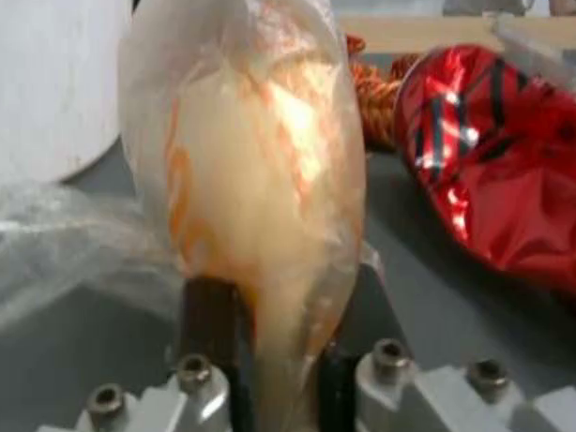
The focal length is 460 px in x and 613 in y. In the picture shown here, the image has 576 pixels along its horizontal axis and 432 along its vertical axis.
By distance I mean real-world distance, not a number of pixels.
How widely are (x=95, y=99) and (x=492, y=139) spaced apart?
17.3 centimetres

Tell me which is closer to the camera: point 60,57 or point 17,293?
point 17,293

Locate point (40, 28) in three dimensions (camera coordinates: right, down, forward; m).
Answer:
(-0.092, -0.053, 0.161)

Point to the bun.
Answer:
[253, 171]

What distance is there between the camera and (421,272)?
17.3cm

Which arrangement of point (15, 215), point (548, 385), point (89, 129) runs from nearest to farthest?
point (548, 385), point (15, 215), point (89, 129)

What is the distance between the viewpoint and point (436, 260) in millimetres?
180

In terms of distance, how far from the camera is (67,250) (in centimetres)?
15.7

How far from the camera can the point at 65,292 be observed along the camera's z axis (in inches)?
5.61

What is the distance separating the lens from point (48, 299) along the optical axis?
0.139m

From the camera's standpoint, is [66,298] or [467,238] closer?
[66,298]

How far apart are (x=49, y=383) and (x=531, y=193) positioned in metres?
0.156

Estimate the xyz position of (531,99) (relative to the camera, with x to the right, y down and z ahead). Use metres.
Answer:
(0.097, -0.035, 0.196)

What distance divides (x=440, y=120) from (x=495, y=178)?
0.038 m

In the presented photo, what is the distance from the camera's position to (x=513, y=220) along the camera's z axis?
0.523ft

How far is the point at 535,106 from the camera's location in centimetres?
19.5

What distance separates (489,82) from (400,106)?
0.121ft

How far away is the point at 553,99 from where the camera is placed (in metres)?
0.192
